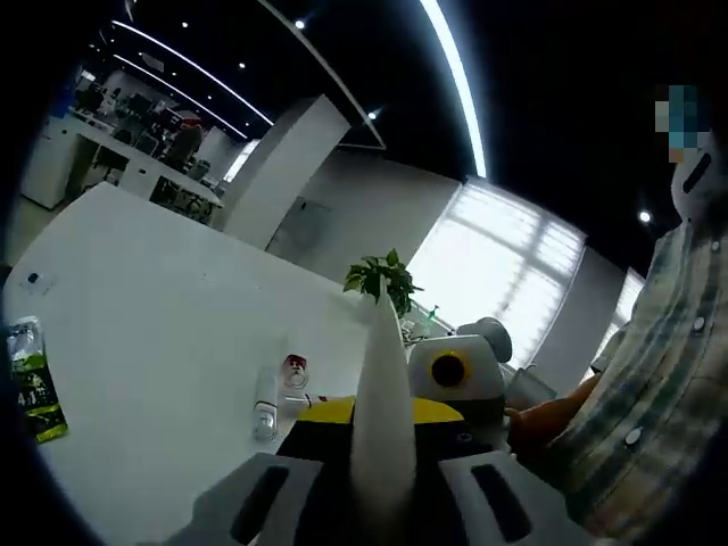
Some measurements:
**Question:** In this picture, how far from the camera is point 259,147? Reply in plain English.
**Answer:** Around 237 centimetres.

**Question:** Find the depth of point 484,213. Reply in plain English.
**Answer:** About 260 centimetres from the camera.

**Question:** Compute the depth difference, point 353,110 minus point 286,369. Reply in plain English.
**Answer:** Around 223 centimetres deeper.

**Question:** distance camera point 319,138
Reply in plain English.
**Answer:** Close to 252 centimetres.

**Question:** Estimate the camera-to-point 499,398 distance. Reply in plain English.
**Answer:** Point 499,398 sits about 14 centimetres away.

